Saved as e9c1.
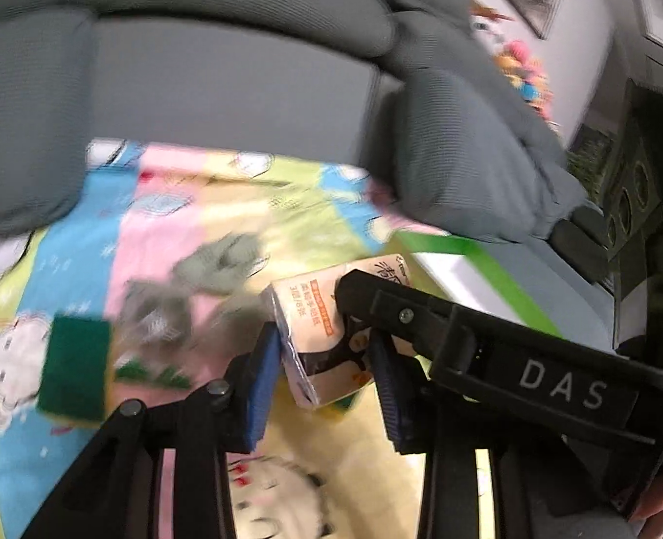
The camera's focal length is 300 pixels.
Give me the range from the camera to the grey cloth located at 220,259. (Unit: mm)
317 mm

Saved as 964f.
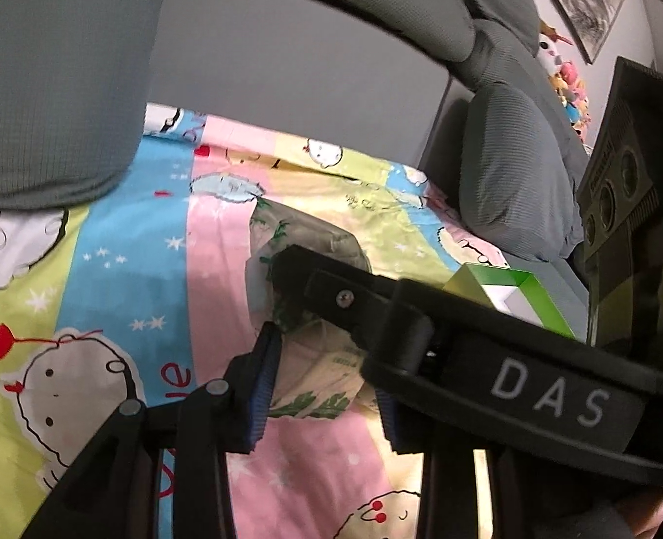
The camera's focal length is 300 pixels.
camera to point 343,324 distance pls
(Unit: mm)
79 mm

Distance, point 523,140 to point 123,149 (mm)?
679 mm

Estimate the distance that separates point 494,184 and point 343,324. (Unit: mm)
572 mm

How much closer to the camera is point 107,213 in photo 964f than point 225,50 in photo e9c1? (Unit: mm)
180 mm

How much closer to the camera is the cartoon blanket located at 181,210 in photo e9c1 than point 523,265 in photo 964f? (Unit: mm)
265 mm

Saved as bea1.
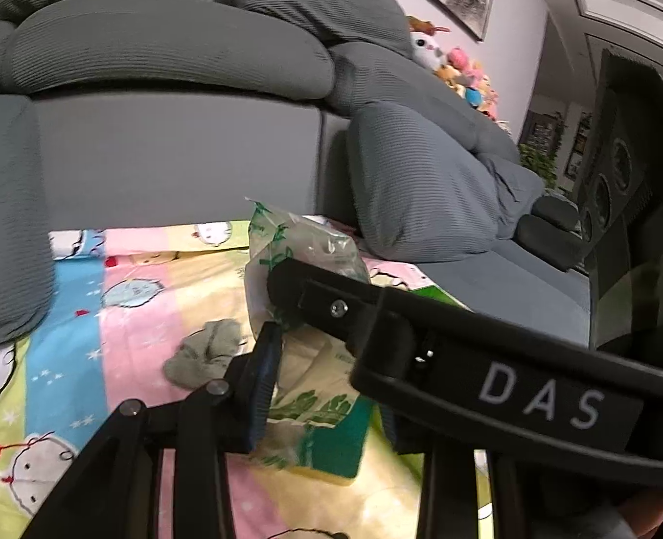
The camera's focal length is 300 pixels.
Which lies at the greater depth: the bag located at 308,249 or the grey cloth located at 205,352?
The grey cloth

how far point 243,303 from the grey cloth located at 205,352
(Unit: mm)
131 mm

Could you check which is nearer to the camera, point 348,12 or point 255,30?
Point 255,30

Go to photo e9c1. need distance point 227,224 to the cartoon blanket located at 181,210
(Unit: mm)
77 mm

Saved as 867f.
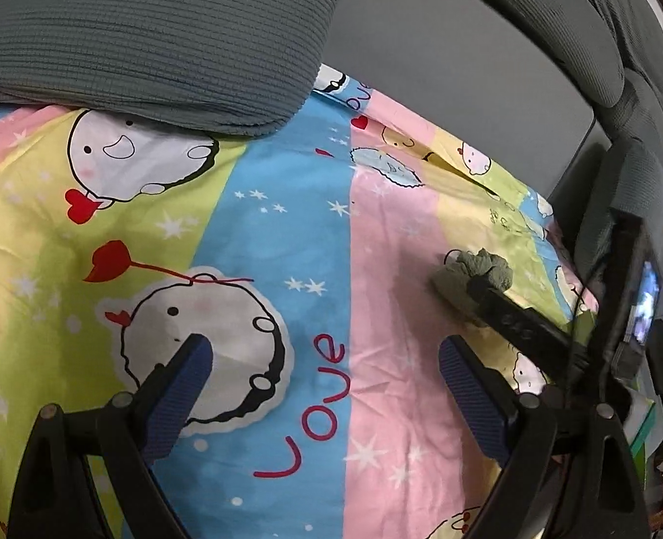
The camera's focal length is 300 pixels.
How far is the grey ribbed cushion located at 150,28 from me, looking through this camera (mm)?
153 mm

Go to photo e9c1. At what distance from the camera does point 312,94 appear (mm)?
558 mm

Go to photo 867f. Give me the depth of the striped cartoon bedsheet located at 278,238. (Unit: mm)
233 mm

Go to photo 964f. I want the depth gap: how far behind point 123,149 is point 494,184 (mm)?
260 mm

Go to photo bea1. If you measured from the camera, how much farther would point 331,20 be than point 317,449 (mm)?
323 mm

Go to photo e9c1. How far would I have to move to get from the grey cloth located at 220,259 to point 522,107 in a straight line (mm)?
1149 mm

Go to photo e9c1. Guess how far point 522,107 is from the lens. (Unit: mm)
832 mm

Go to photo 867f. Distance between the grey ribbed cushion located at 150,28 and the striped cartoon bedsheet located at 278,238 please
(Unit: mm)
220 mm

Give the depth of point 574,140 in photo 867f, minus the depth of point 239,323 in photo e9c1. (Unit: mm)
228 mm

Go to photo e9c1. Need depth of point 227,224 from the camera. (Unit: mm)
419 mm

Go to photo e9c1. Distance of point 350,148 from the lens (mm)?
663 mm

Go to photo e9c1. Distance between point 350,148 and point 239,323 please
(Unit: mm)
560 mm

